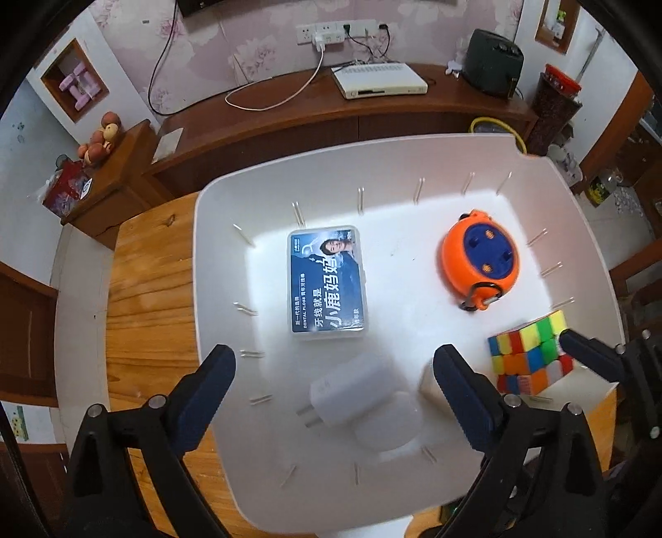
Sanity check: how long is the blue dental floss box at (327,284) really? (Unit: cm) About 8.2 cm
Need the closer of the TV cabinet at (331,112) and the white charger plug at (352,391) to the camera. The white charger plug
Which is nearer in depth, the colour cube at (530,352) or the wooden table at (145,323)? The colour cube
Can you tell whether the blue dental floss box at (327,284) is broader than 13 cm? No
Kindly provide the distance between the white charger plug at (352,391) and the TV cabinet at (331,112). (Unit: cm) About 82.7 cm
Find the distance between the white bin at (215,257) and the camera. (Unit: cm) About 16.8 cm
